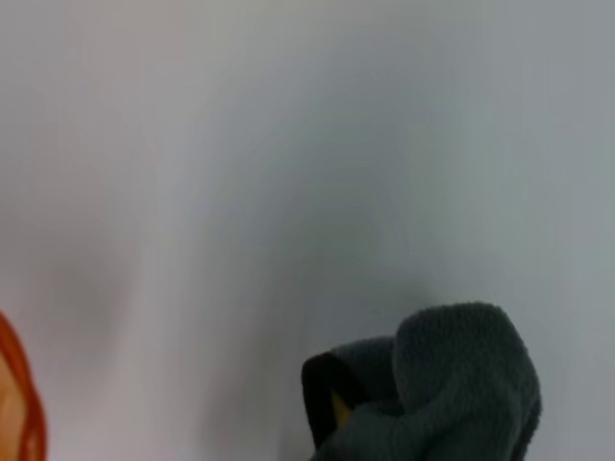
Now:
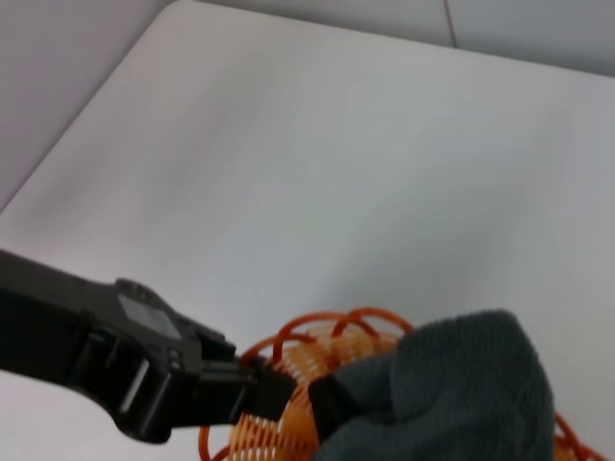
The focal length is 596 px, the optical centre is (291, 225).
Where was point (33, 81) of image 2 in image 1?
out of view
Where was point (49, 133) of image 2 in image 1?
out of view
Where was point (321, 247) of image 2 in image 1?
out of view
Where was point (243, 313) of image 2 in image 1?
out of view
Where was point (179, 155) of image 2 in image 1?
out of view
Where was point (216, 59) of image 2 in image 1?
out of view
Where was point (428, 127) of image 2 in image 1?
out of view
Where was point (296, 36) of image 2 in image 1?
out of view
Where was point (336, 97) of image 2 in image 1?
out of view
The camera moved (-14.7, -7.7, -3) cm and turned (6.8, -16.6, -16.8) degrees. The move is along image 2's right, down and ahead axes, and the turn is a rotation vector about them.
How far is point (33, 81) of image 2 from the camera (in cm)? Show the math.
Same point in image 1: out of view, so can't triangulate
Estimated depth: about 59.9 cm
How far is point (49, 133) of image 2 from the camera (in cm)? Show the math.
Same point in image 1: out of view, so can't triangulate
Estimated depth: about 63.2 cm
